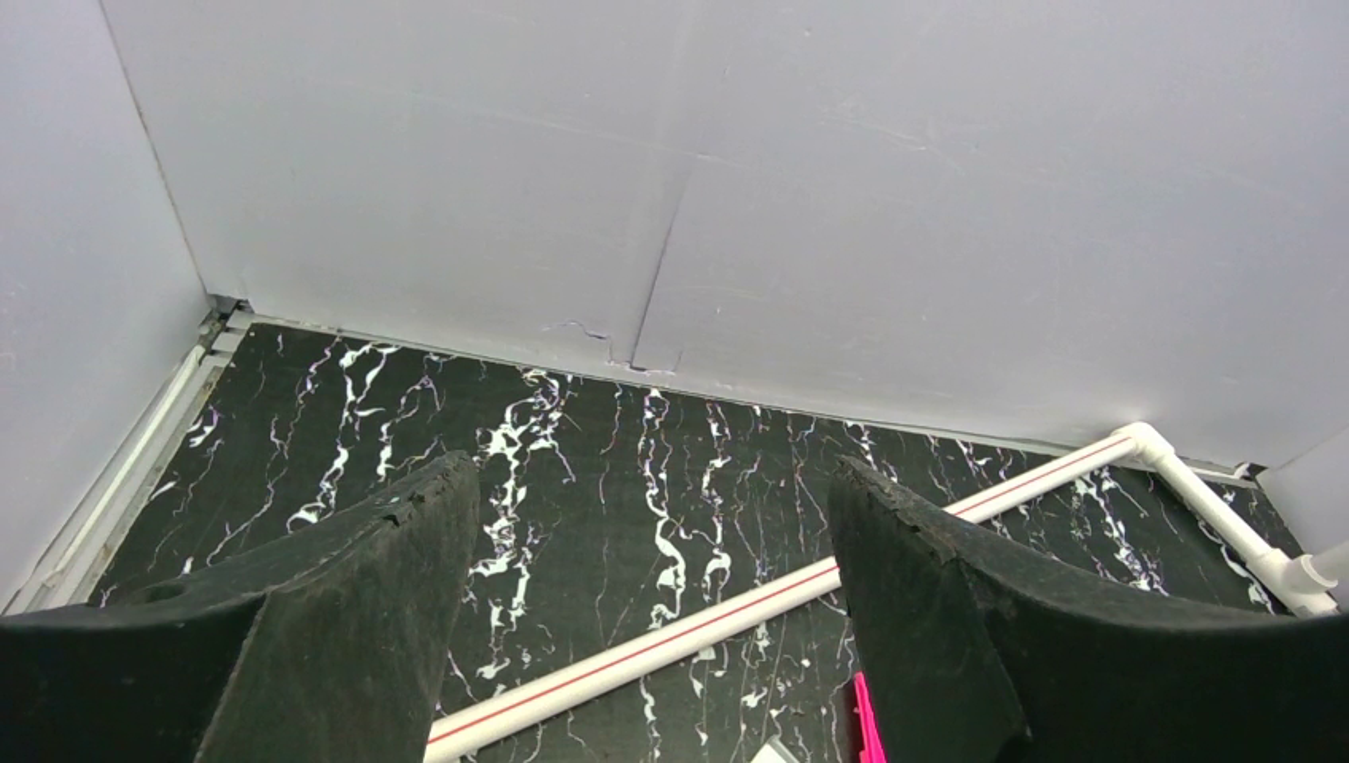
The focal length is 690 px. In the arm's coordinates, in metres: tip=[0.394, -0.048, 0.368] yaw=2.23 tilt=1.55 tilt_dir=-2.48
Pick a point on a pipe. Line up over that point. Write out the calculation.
Pipe: pixel (568, 687)
Going straight down, the gripper lands: below the image
Offset right in the image ≈ 0.022 m
Offset up in the image ≈ 0.050 m
Image right, in the arm's axes = (cos(yaw), sin(yaw)) = (cos(2.23), sin(2.23)) = (-0.612, 0.790)
Image up, in the arm's axes = (-sin(yaw), cos(yaw)) = (-0.790, -0.612)
Move = offset right × image right + offset up × image up = 0.022 × (-0.612, 0.790) + 0.050 × (-0.790, -0.612) = (-0.053, -0.013) m
New position = tip + move = (0.394, -0.048) + (-0.053, -0.013) = (0.341, -0.061) m
Distance to move = √((-0.053)² + (-0.013)²) = 0.055 m
Already lined up (within 0.02 m)? 0.055 ≥ 0.02, so no
